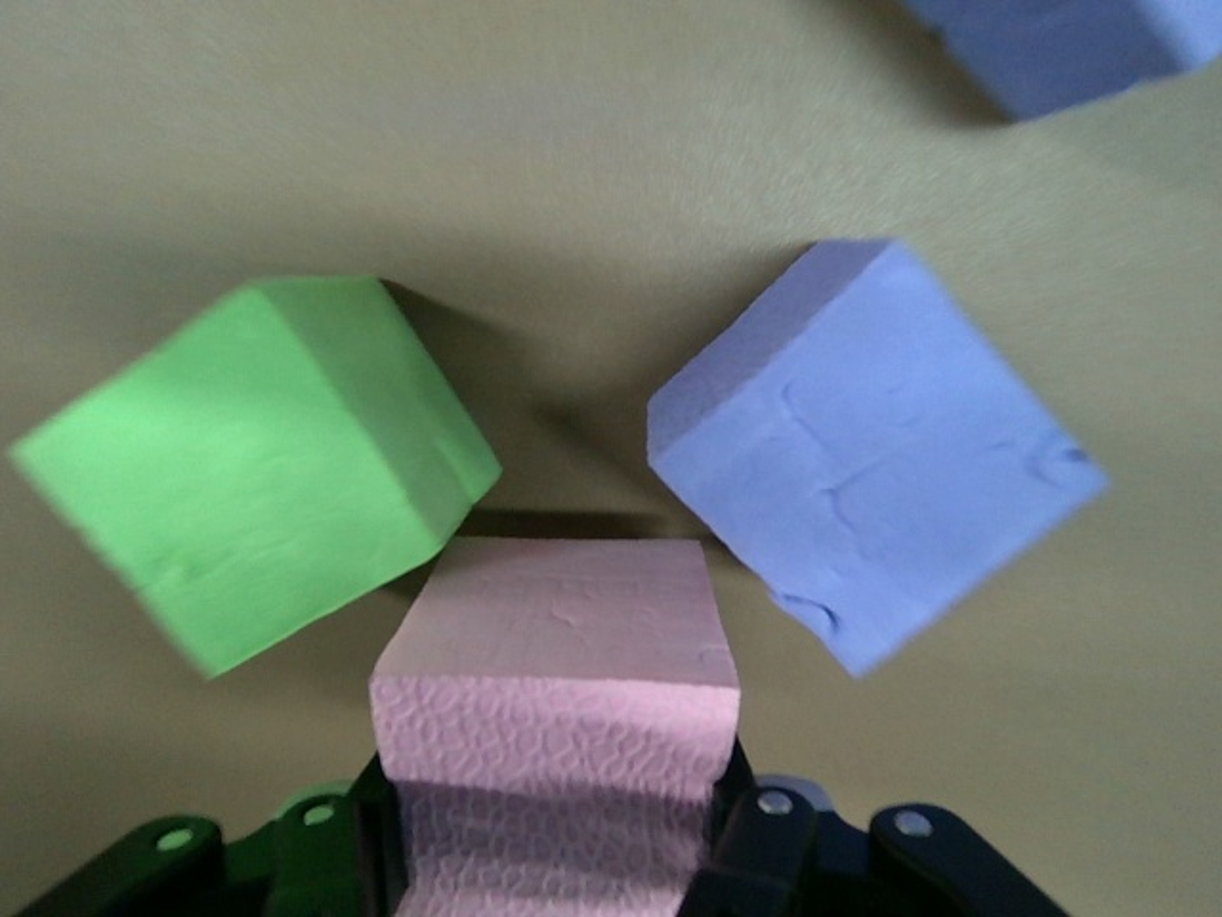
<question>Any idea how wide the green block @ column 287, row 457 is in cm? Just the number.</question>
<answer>7.9</answer>
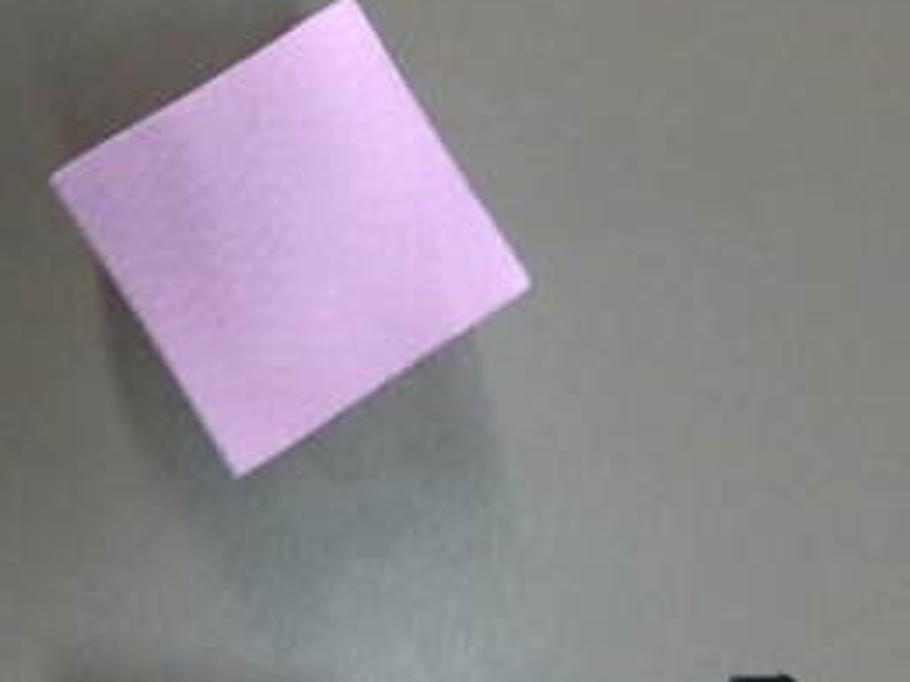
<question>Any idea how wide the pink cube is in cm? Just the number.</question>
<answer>5.8</answer>
